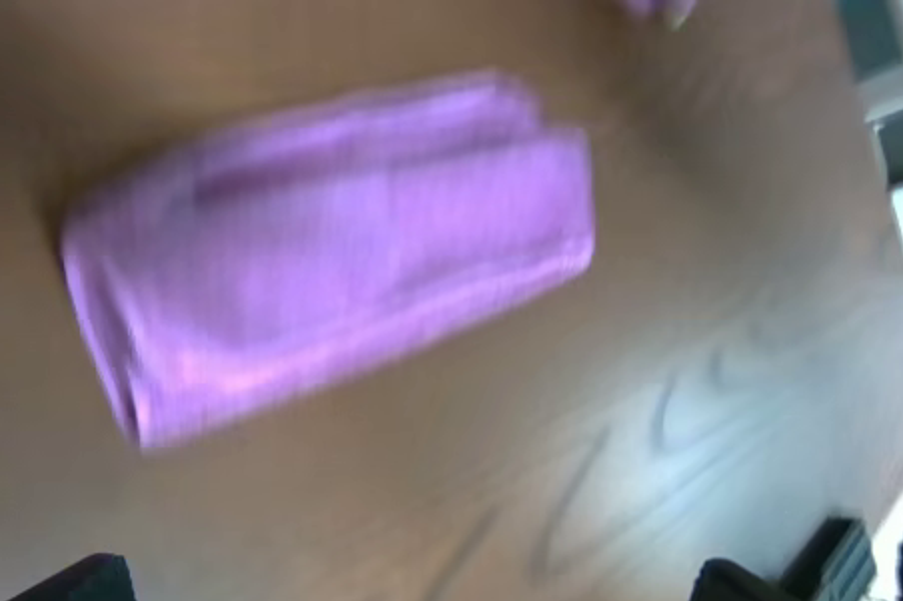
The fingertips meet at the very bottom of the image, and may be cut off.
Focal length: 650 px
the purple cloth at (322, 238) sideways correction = Left 0.036 metres.
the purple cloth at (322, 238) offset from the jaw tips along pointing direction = 0.217 metres.
